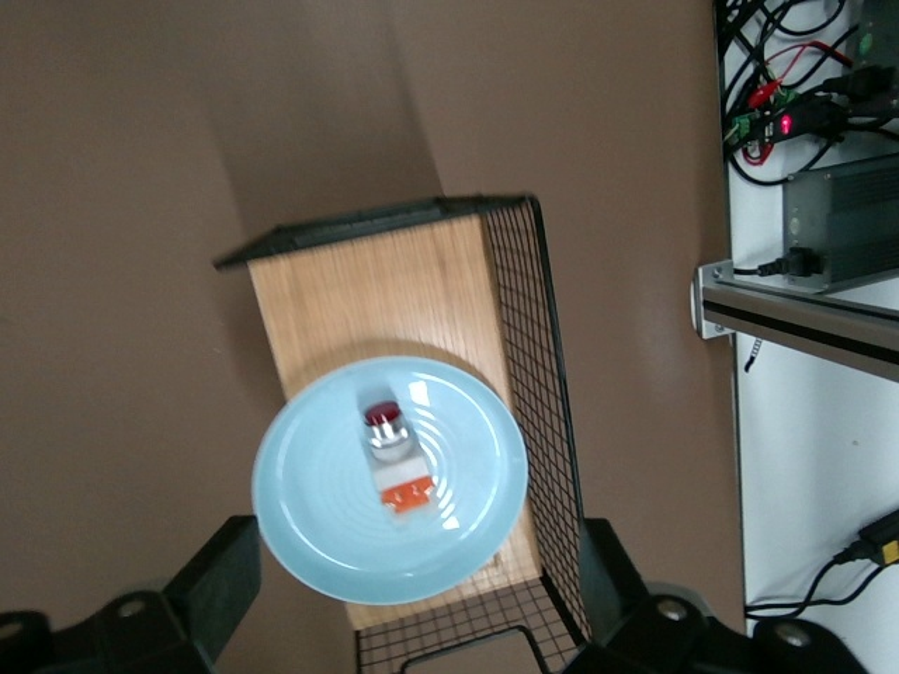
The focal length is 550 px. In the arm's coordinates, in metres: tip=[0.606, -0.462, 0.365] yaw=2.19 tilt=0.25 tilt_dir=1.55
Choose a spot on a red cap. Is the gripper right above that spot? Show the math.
Red cap: pixel (382, 413)
Where the gripper would land: (377, 370)
Gap right in the image ≈ 0.002 m
Gap up in the image ≈ -0.028 m
Image right, in the arm's axes = (cos(yaw), sin(yaw)) = (cos(2.19), sin(2.19)) = (-0.580, 0.814)
Image up, in the arm's axes = (-sin(yaw), cos(yaw)) = (-0.814, -0.580)
Move = gap right * image right + gap up * image up = 0.002 * (-0.580, 0.814) + (-0.028) * (-0.814, -0.580) = (0.022, 0.018) m
New position = tip + move = (0.606, -0.462) + (0.022, 0.018) = (0.628, -0.444) m
Length of the move = sqrt(0.022^2 + 0.018^2) = 0.028 m
Lined up (within 0.02 m)? 0.028 >= 0.02, so no
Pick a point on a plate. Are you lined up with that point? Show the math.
Plate: pixel (326, 525)
Where the gripper would land: (377, 370)
Gap right in the image ≈ -0.040 m
Gap up in the image ≈ -0.111 m
Image right, in the arm's axes = (cos(yaw), sin(yaw)) = (cos(2.19), sin(2.19)) = (-0.580, 0.814)
Image up, in the arm's axes = (-sin(yaw), cos(yaw)) = (-0.814, -0.580)
Move = gap right * image right + gap up * image up = -0.040 * (-0.580, 0.814) + (-0.111) * (-0.814, -0.580) = (0.114, 0.032) m
New position = tip + move = (0.606, -0.462) + (0.114, 0.032) = (0.720, -0.430) m
Length of the move = sqrt(0.114^2 + 0.032^2) = 0.118 m
Lined up (within 0.02 m)? 0.118 >= 0.02, so no
